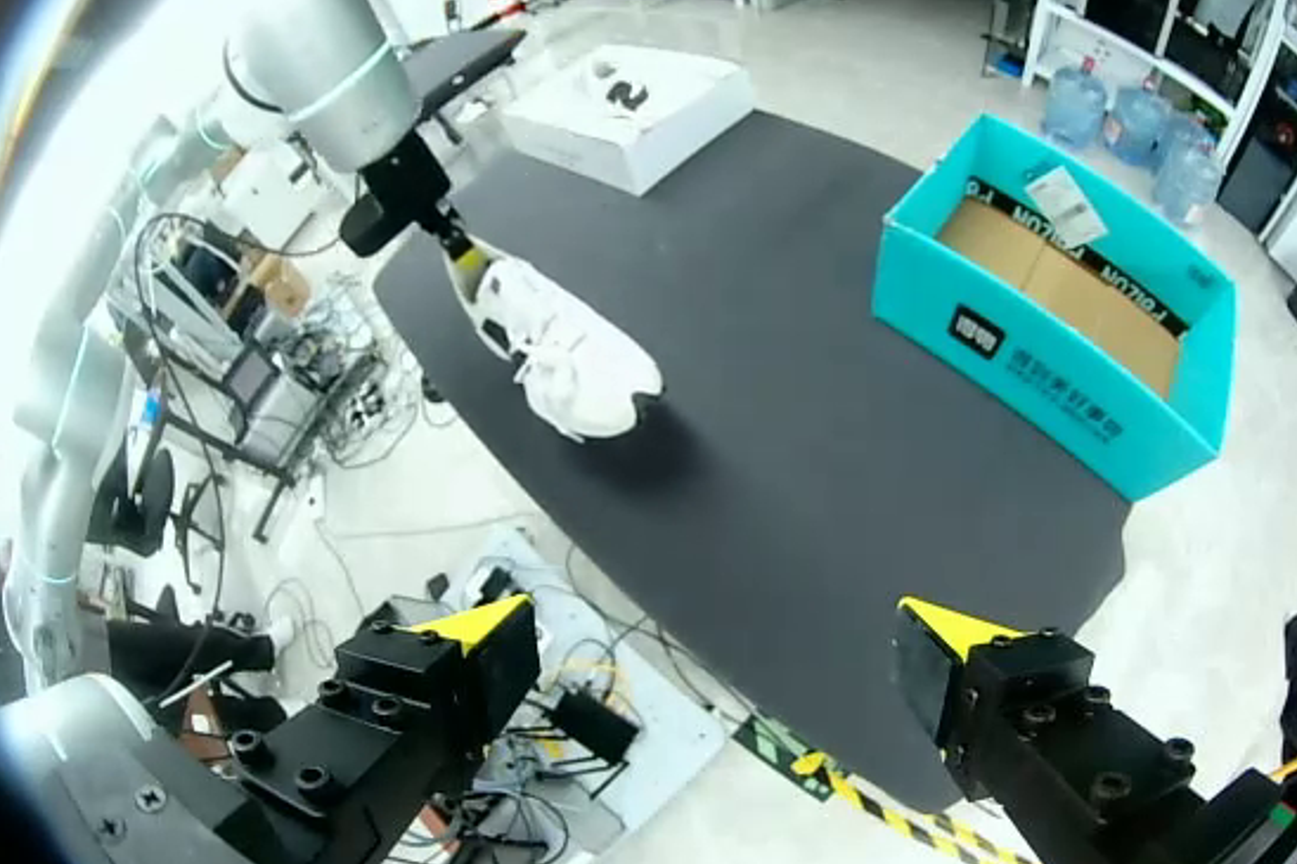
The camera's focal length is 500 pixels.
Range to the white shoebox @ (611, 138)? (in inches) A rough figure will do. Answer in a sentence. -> From the lens, the white shoebox @ (611, 138) is about 25 inches away.
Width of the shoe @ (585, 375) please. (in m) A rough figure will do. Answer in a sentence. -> To grasp the shoe @ (585, 375), the gripper must open about 0.10 metres.
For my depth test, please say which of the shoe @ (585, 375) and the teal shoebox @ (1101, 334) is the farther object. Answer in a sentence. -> In terms of distance to the camera, between the shoe @ (585, 375) and the teal shoebox @ (1101, 334) the larger belongs to the teal shoebox.
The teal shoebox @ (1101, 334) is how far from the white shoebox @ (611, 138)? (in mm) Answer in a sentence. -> Measured in 3D, the distance from the white shoebox @ (611, 138) to the teal shoebox @ (1101, 334) is 729 millimetres.
